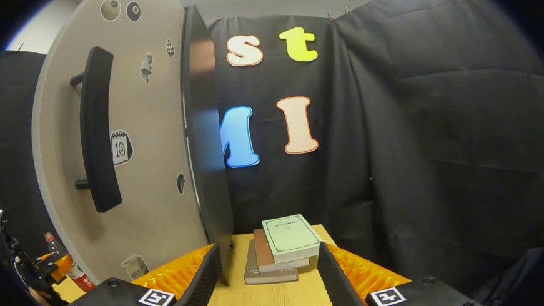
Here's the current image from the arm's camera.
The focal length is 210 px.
The distance between the camera and pixel (308, 241) comes out to 558 mm.
Pixel (247, 128) sits deeper in the scene than pixel (210, 110), by 287 mm.
Of the pair pixel (420, 144) and pixel (323, 222), the one farther out is pixel (323, 222).
The range from the camera to pixel (339, 293) is 79 mm.
The z-distance from the camera to pixel (301, 236) is 600 mm.
As the crow flies, pixel (301, 236) to pixel (339, 293) is 570 mm.
In the real scene, pixel (247, 128) and pixel (323, 222) are separated by 639 mm, point to point.
